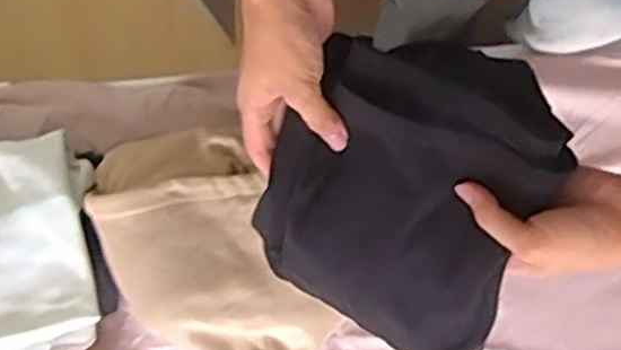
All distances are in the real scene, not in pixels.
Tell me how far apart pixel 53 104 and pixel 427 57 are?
0.568 meters

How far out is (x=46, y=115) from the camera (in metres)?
0.959

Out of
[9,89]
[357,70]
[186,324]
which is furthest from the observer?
[9,89]

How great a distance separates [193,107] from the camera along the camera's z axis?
0.941m

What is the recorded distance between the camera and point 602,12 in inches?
28.59

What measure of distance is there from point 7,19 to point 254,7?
1132 mm

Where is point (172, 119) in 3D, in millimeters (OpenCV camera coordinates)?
(-157, -65, 935)

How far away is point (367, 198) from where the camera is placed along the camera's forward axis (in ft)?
1.870

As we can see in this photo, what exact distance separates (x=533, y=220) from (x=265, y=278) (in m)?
0.383

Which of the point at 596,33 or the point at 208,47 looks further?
the point at 208,47

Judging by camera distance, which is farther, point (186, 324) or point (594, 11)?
point (186, 324)

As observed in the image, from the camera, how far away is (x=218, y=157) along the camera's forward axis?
0.877 m

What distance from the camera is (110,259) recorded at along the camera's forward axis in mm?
836

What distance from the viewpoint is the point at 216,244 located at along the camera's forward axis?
0.850 meters

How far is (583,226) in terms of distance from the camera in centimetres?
50.7

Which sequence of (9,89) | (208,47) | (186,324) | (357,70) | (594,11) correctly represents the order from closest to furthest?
(357,70)
(594,11)
(186,324)
(9,89)
(208,47)

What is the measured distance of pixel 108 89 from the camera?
3.177 ft

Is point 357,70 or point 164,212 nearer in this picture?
point 357,70

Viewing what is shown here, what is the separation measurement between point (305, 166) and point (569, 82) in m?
0.474

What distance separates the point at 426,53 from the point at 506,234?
0.428 feet

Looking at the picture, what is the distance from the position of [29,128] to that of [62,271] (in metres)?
0.195

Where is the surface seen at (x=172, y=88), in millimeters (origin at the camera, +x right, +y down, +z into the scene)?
(-162, -103, 960)

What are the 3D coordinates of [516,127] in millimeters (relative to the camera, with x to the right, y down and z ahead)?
(132, -31, 516)
